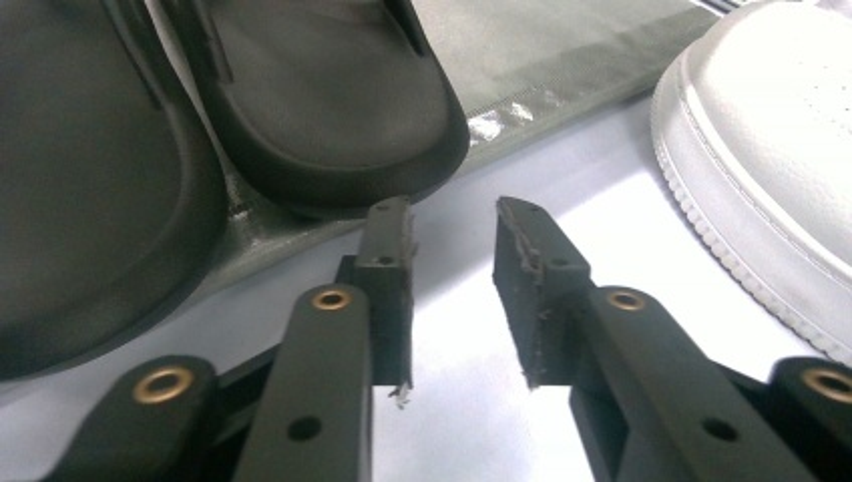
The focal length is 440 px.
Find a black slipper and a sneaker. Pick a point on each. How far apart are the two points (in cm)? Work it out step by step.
Black slipper: pixel (332, 105), depth ~ 14.9 cm
Sneaker: pixel (752, 95), depth ~ 15.5 cm
Offset in the image plane ~ 14.9 cm
Depth offset = 15.5 - 14.9 = 0.6 cm
Straight-line distance = sqrt(offset in the image plane**2 + depth offset**2) = sqrt(14.9**2 + 0.6**2) = 14.9 cm
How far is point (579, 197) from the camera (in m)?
0.183
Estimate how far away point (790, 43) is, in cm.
15.6
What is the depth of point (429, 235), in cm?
16.4
